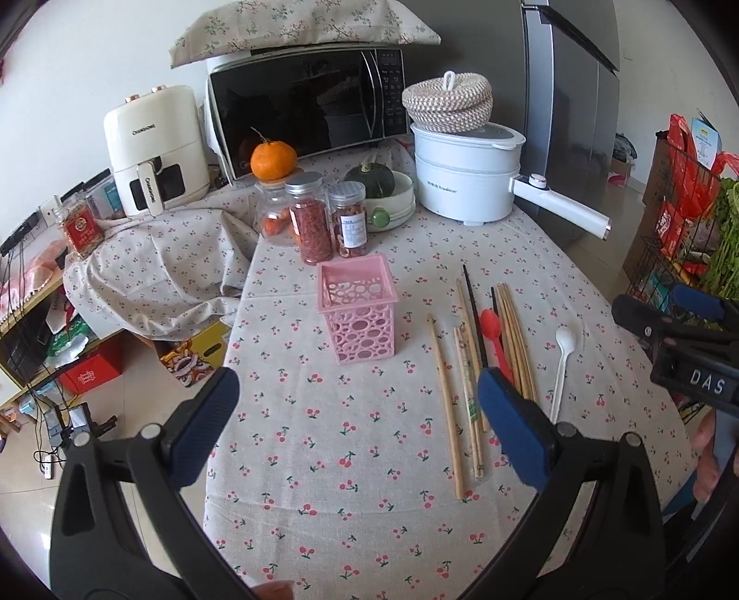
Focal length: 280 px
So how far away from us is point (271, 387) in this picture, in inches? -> 12.3 inches from the camera.
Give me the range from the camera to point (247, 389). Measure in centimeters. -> Its depth is about 31.1 centimeters.
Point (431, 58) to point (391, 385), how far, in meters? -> Estimated: 0.866 meters.
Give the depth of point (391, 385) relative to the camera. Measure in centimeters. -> Looks like 30.3 centimeters.
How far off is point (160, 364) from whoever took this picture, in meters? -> The camera is 0.721 meters from point (160, 364).
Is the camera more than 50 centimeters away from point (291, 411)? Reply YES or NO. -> NO
